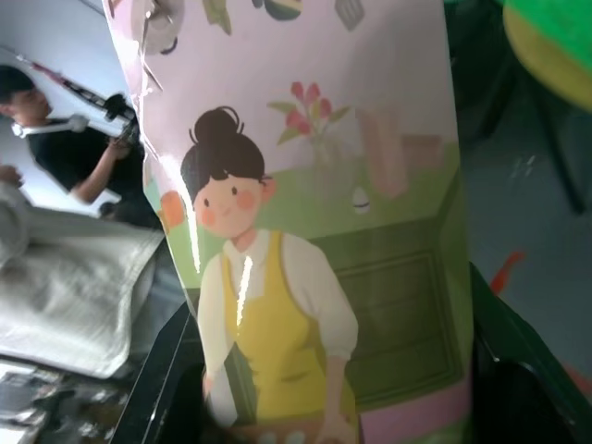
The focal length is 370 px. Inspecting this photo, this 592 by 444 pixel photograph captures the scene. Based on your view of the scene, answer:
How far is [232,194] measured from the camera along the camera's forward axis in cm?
6.2

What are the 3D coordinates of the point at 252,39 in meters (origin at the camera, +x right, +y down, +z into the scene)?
(-0.007, -0.029, 0.058)

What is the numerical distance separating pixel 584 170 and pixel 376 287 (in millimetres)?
953

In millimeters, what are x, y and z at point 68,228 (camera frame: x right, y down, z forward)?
(-557, 14, 890)

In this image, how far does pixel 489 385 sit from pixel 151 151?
71mm

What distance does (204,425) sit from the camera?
62 millimetres

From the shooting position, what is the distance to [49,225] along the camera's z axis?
34.79 inches

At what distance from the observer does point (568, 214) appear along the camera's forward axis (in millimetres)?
802

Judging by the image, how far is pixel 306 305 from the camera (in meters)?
0.060

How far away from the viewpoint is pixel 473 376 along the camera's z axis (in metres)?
0.063

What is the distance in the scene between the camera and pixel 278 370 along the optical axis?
0.059 metres

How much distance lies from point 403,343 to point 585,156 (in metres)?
0.956

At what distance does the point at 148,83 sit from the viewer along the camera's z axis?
6.2 centimetres

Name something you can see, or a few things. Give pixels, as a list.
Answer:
- pink carton (314, 213)
